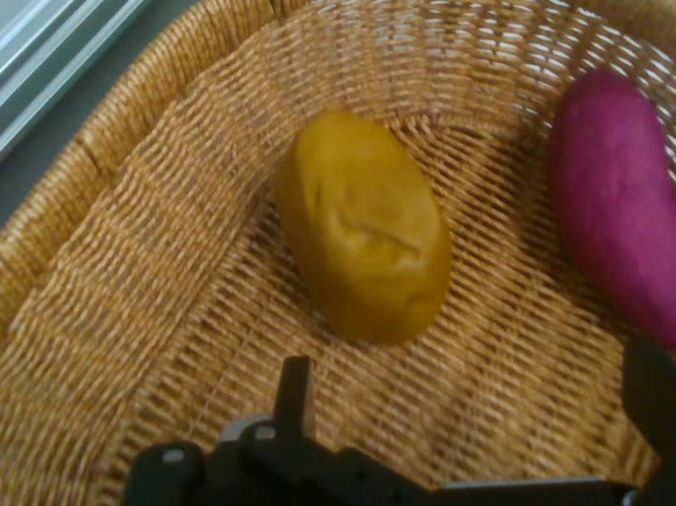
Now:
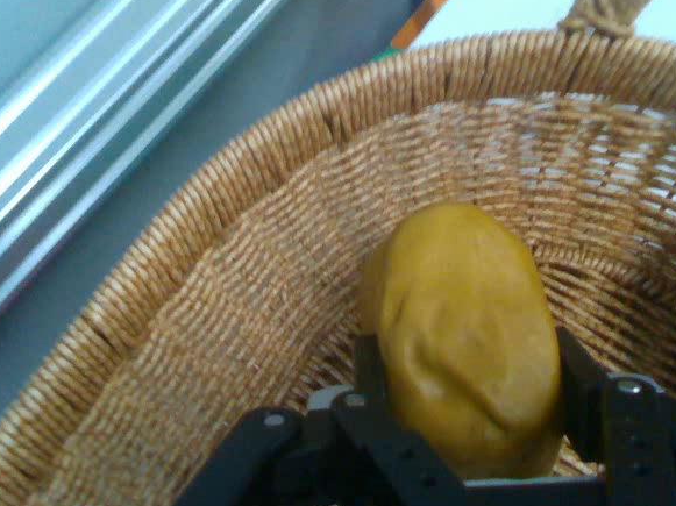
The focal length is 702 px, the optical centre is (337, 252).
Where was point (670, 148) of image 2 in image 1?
[540, 27]
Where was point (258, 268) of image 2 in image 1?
[213, 125]
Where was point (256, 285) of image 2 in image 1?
[211, 141]
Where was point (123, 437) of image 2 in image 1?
[107, 254]
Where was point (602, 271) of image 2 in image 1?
[491, 132]
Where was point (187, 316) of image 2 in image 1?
[156, 158]
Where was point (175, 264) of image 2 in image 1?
[147, 107]
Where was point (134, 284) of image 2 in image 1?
[116, 117]
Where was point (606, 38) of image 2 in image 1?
out of view
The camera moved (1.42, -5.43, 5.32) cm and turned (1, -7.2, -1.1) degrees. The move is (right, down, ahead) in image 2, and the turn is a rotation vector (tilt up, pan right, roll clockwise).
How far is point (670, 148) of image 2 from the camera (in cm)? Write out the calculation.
Same point in image 1: (540, 27)
Lens distortion: small
Without the rotation = (540, 27) rotated by (-1, 7.2, 1.1) degrees = (643, 35)
Parallax in y = 35 - 148 = -113 px
Pixels from centre = 35 - 252 = -217 px
Depth = (focal length × move down - pixels from centre × move ahead) / parallax = (702 × (-5.43) - (-217) × 5.32) / (-113) = (-3811.86 - (-1154.44)) / (-113) = -2657.42 / (-113) = 23.5 cm
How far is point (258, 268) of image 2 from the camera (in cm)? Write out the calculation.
Same point in image 1: (213, 125)
Lens distortion: small
Without the rotation = (213, 125) rotated by (-1, 7.2, 1.1) degrees = (305, 138)
Parallax in y = 138 - 268 = -130 px
Pixels from centre = 138 - 252 = -114 px
Depth = (focal length × move down - pixels from centre × move ahead) / parallax = (702 × (-5.43) - (-114) × 5.32) / (-130) = (-3811.86 - (-606.48)) / (-130) = -3205.38 / (-130) = 24.7 cm
